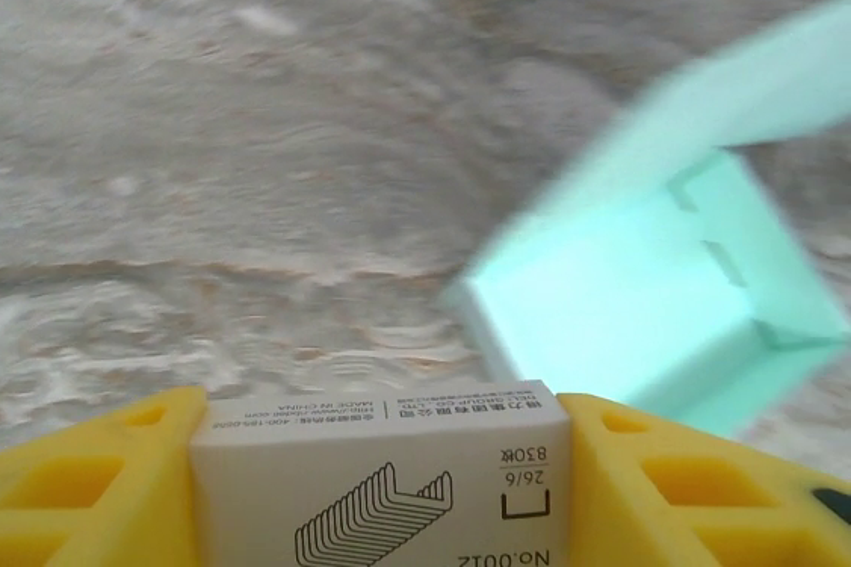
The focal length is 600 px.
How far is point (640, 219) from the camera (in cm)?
31.4
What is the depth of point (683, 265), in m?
0.309
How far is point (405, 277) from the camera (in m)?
0.283
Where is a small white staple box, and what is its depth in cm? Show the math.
Pixel: (383, 499)
Endpoints: (192, 473), (569, 473)
Size in the image = 569 - 192 = 377 px
Physical size: about 5.0 cm
Depth = focal length * physical size / size in the image = 600 * 5.0 / 377 = 8.0 cm
